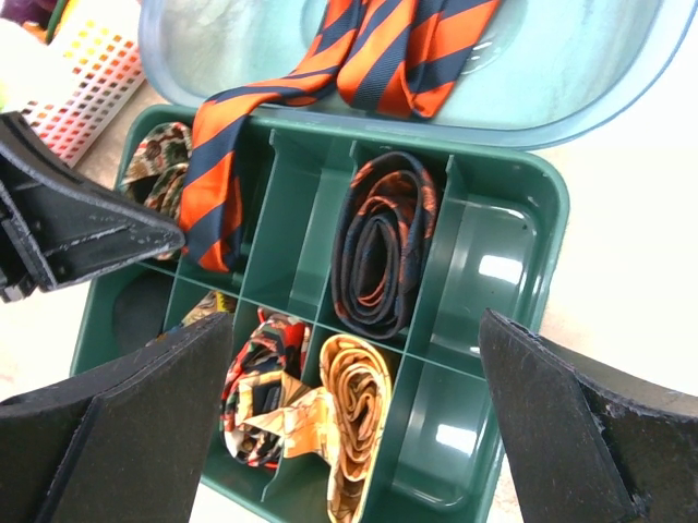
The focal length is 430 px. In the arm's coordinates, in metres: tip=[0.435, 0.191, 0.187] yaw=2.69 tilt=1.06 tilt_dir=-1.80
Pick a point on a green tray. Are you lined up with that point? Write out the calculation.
Green tray: pixel (505, 207)
Spot straight below the gripper: (425, 324)
Gap right in the image ≈ 0.045 m
Gap up in the image ≈ 0.079 m
Image right, in the arm's axes = (cos(yaw), sin(yaw)) = (cos(2.69), sin(2.69)) = (-0.900, 0.436)
Image up, in the arm's axes = (-sin(yaw), cos(yaw)) = (-0.436, -0.900)
Move = gap right × image right + gap up × image up = 0.045 × (-0.900, 0.436) + 0.079 × (-0.436, -0.900) = (-0.075, -0.051) m
Target = tip + move = (0.435, 0.191) + (-0.075, -0.051) = (0.360, 0.140) m
Length of the move = √((-0.075)² + (-0.051)²) = 0.091 m
Lined up (within 0.02 m)? 0.091 ≥ 0.02, so no
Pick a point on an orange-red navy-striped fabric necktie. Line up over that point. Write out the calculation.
Orange-red navy-striped fabric necktie: pixel (394, 55)
Spot straight below the gripper: (425, 324)
Gap right in the image ≈ -0.016 m
Gap up in the image ≈ 0.178 m
Image right, in the arm's axes = (cos(yaw), sin(yaw)) = (cos(2.69), sin(2.69)) = (-0.900, 0.436)
Image up, in the arm's axes = (-sin(yaw), cos(yaw)) = (-0.436, -0.900)
Move = gap right × image right + gap up × image up = -0.016 × (-0.900, 0.436) + 0.178 × (-0.436, -0.900) = (-0.063, -0.167) m
Target = tip + move = (0.435, 0.191) + (-0.063, -0.167) = (0.372, 0.024) m
Length of the move = √((-0.063)² + (-0.167)²) = 0.178 m
Lined up before the move (within 0.02 m)? 0.178 ≥ 0.02, so no
